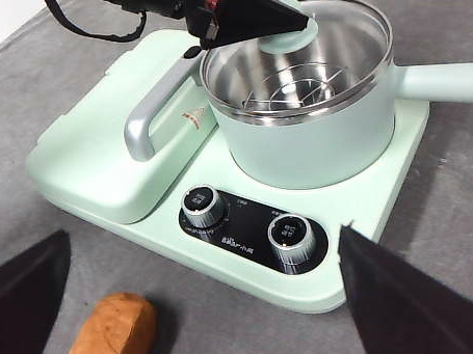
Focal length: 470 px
1. If the gripper's shell got scuffed by the orange-brown potato, which side, right or left in the camera's view, would the scuff least likely be on?
[1] right
[2] left
[1] right
2. If the camera pans left, will the orange-brown potato drift toward the middle of the frame?
[1] yes
[2] no
[1] yes
